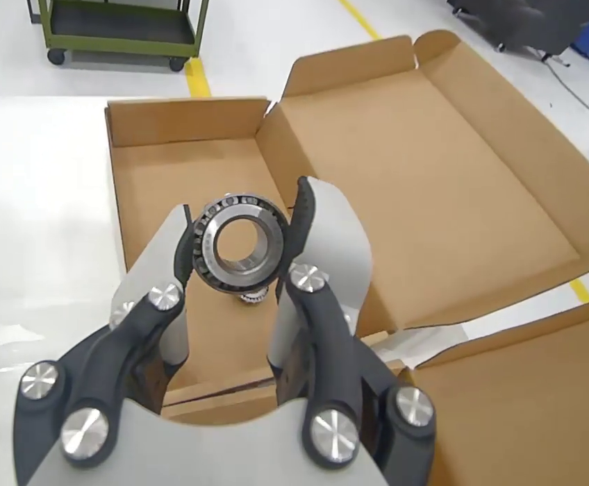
Judging from the image, how far is the bearing at (242, 210) from the point at (164, 88)? Answer in a sentence.
Measured in 3D, the distance from the bearing at (242, 210) to the point at (164, 88) is 147.3 centimetres.

is the point at (399, 257) behind the bearing at (242, 210) depth-wise
Yes.

Which is nearest the camera out of the point at (319, 380) and the point at (164, 88)? Answer in a sentence.
When the point at (319, 380) and the point at (164, 88) are compared by distance to the camera, the closer is the point at (319, 380).

Which is nearer to the camera, would you say: the point at (109, 59) or the point at (569, 355)? Answer in a sentence.
The nearer to the camera, of the point at (109, 59) and the point at (569, 355), is the point at (569, 355).

